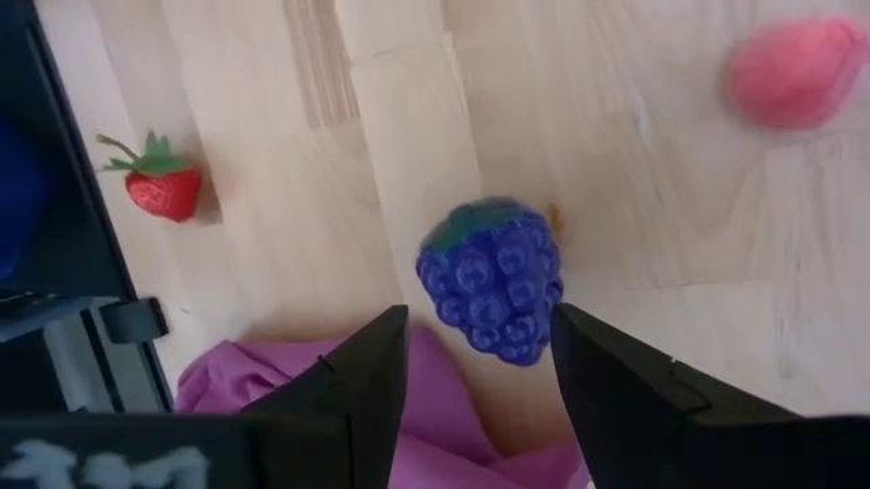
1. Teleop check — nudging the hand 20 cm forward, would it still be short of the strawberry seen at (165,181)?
no
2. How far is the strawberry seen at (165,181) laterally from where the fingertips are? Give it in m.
left by 0.141
